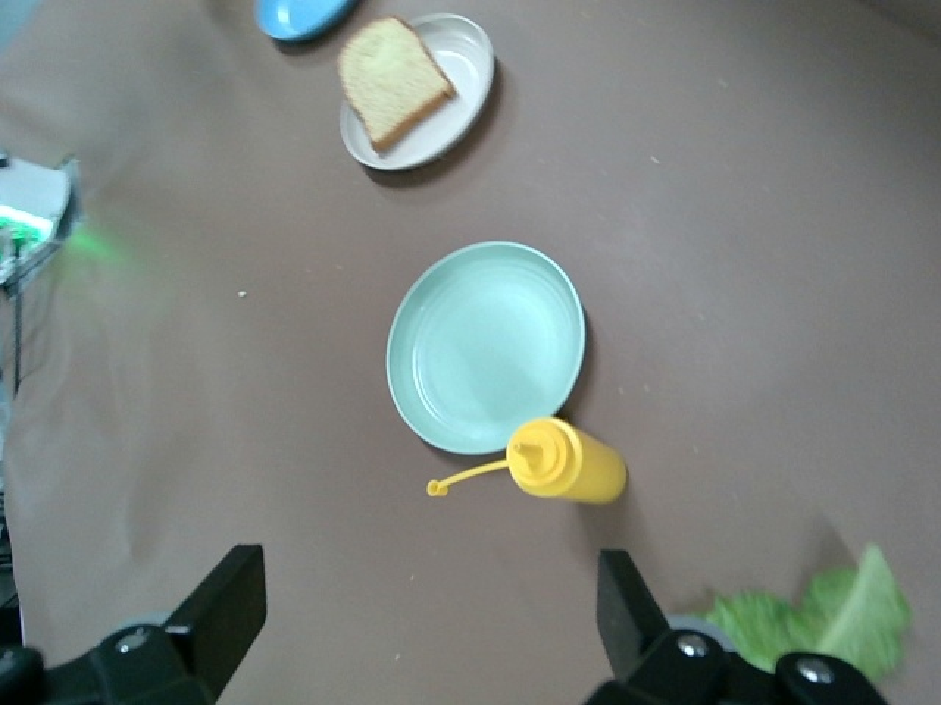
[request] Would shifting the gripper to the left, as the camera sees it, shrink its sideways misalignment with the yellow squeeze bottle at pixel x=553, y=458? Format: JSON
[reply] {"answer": "no"}
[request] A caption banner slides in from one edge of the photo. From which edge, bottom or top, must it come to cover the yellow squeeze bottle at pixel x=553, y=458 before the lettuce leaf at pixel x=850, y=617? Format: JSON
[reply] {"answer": "top"}
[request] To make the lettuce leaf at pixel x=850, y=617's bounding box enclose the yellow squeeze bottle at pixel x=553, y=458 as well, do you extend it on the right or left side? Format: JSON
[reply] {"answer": "left"}
